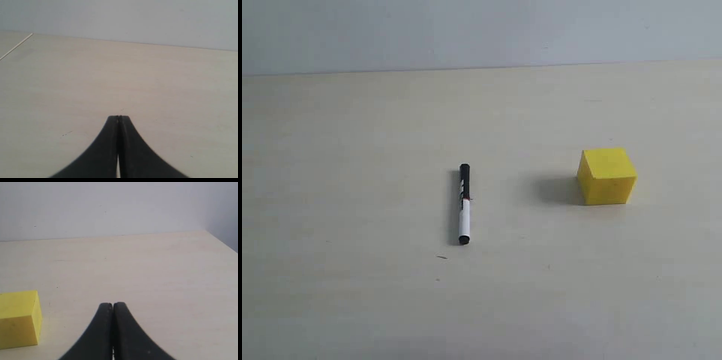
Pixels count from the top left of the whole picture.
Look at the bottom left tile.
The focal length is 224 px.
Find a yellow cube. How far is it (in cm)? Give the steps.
Location: (15, 318)
Edges: (11, 292), (17, 347)
Size in the image = sqrt((17 - 11)^2 + (347 - 292)^2) = 55 px
Real size ≈ 7.8 cm
Distance = focal length * real size / size in the image = 224 * 7.8 / 55 = 31.8 cm
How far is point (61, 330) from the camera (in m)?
0.346
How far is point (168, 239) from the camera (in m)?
0.653
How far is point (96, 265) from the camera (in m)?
0.523
